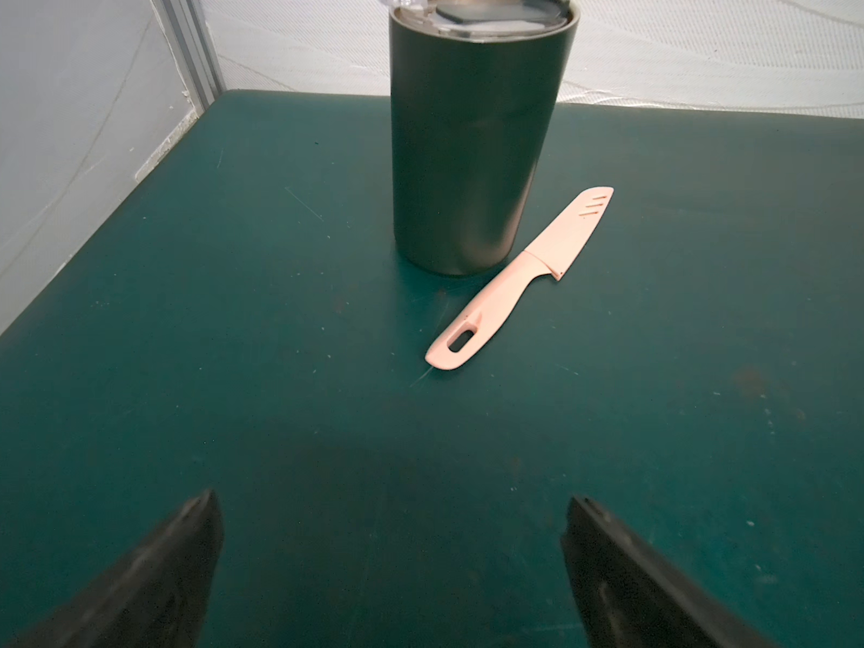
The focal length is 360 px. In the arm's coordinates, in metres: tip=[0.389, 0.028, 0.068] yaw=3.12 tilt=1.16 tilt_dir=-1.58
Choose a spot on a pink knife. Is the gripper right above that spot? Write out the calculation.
Pink knife: pixel (519, 281)
Spot straight below the gripper: (396, 559)
Error right in the image: about 0.073 m
Error up in the image: about 0.130 m
Image right, in the arm's axes = (cos(yaw), sin(yaw)) = (cos(3.12), sin(3.12)) = (-1.000, 0.022)
Image up, in the arm's axes = (-sin(yaw), cos(yaw)) = (-0.022, -1.000)
Move = error right * image right + error up * image up = 0.073 * (-1.000, 0.022) + 0.130 * (-0.022, -1.000) = (-0.076, -0.128) m
Target = tip + move = (0.389, 0.028) + (-0.076, -0.128) = (0.313, -0.100) m
Distance to move = sqrt((-0.076)^2 + (-0.128)^2) = 0.149 m
Lined up (within 0.02 m)? 0.149 >= 0.02, so no
